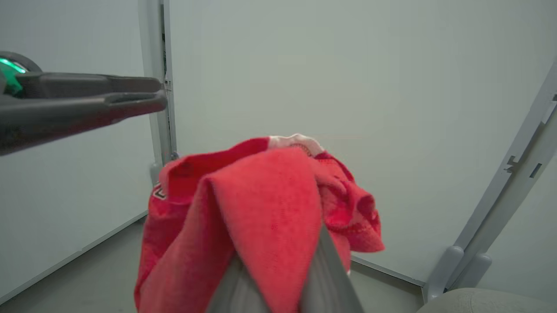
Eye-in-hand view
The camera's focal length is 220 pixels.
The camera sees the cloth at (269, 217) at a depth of 6.7 cm.
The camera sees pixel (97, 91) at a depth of 15.5 cm.
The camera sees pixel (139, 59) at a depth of 65.1 cm.
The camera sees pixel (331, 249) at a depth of 6.6 cm.
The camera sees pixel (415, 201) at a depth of 56.9 cm.
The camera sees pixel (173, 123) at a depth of 85.2 cm.
